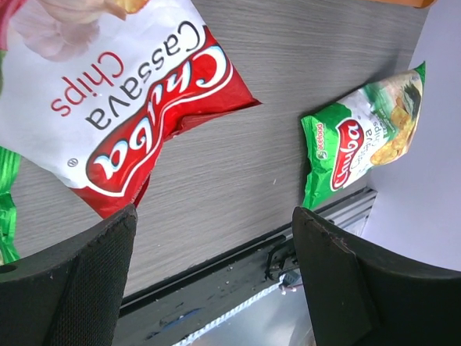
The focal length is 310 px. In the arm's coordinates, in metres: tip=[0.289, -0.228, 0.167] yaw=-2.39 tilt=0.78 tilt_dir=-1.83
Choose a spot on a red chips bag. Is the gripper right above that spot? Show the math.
Red chips bag: at (94, 71)
Where the gripper would land: (137, 154)
Gap right in the picture ≈ -0.025 m
Gap up in the picture ≈ 0.059 m
Picture right, in the arm's axes = (cos(yaw), sin(yaw)) = (cos(-2.39), sin(-2.39)) = (-0.731, -0.683)
Picture up, in the arm's axes = (-sin(yaw), cos(yaw)) = (0.683, -0.731)
Move = gap right × picture right + gap up × picture up = -0.025 × (-0.731, -0.683) + 0.059 × (0.683, -0.731) = (0.059, -0.026) m
Goal = tip + move = (0.289, -0.228) + (0.059, -0.026) = (0.348, -0.254) m
Distance to move = √(0.059² + (-0.026)²) = 0.064 m
Lined up (within 0.02 m)? 0.064 ≥ 0.02, so no
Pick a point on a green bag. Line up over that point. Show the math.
Green bag: at (366, 130)
Where the gripper would land: (137, 154)
Gap right in the picture ≈ 0.374 m
Gap up in the picture ≈ -0.076 m, after correcting for the viewing angle (in raw pixels, the point is above the landing spot)
Picture right, in the arm's axes = (cos(yaw), sin(yaw)) = (cos(-2.39), sin(-2.39)) = (-0.731, -0.683)
Picture up, in the arm's axes = (-sin(yaw), cos(yaw)) = (0.683, -0.731)
Move = gap right × picture right + gap up × picture up = 0.374 × (-0.731, -0.683) + (-0.076) × (0.683, -0.731) = (-0.325, -0.200) m
Goal = tip + move = (0.289, -0.228) + (-0.325, -0.200) = (-0.036, -0.428) m
Distance to move = √((-0.325)² + (-0.200)²) = 0.382 m
Lined up before moving (within 0.02 m)? 0.382 ≥ 0.02, so no
